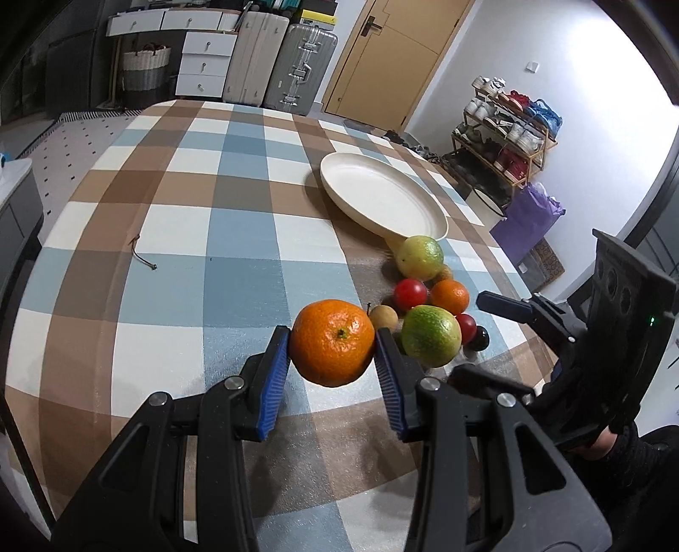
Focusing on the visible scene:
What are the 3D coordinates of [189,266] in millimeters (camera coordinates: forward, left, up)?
(214, 130, 0)

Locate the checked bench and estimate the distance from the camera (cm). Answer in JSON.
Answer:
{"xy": [192, 221], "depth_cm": 24.6}

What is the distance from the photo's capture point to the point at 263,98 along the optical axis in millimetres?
1779

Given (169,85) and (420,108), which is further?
(420,108)

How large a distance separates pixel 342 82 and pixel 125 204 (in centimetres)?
284.8

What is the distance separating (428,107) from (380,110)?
60.6 centimetres

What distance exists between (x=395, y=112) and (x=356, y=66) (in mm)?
783

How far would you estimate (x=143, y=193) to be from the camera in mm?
242

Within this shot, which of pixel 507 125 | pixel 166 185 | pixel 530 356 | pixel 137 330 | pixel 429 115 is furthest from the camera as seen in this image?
pixel 429 115

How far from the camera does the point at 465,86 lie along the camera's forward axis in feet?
6.586

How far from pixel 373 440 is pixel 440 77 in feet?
11.179

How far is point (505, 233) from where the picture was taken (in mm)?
1524

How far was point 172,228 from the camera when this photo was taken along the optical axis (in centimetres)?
23.1

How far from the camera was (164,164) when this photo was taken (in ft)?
0.947

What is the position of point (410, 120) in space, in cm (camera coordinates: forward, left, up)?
(280.3, -97.9, 182.6)

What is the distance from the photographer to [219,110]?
48.8cm

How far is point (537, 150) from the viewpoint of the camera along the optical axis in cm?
130.3

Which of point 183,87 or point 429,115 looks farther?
point 429,115

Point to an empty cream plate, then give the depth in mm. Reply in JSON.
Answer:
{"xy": [381, 193], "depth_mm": 446}
